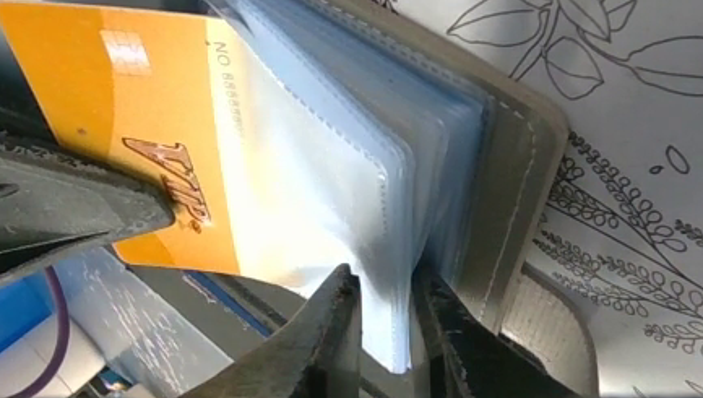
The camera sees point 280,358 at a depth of 93 mm.
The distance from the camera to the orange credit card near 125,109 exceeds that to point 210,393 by 72 mm.
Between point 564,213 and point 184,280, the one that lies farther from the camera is point 184,280.
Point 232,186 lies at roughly 166 mm from the camera.
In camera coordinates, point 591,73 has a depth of 95 mm.
